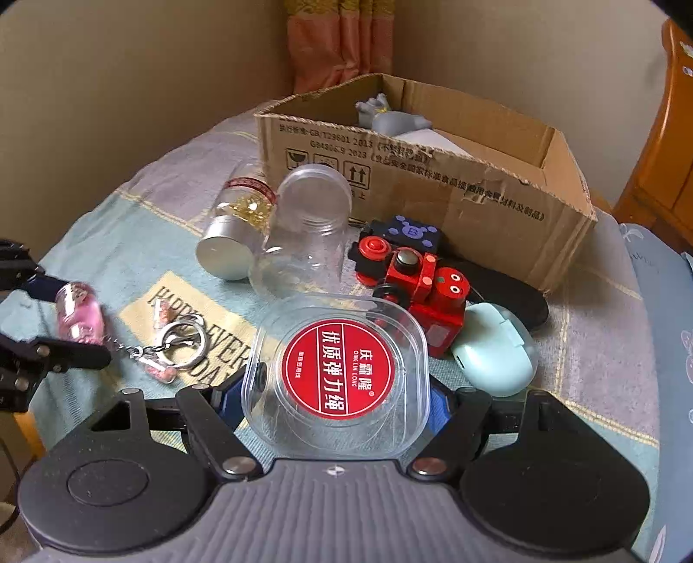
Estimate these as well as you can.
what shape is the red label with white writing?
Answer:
the red label is round.
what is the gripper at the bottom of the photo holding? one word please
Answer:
container
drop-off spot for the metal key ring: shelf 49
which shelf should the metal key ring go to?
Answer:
shelf 49
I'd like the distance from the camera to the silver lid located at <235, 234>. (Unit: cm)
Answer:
about 18.3 cm
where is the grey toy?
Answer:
the grey toy is in the open cardboard box.
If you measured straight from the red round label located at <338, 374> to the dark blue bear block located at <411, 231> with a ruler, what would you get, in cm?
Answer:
about 12.5 cm
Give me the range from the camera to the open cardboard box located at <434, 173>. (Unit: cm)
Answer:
about 18.5 cm
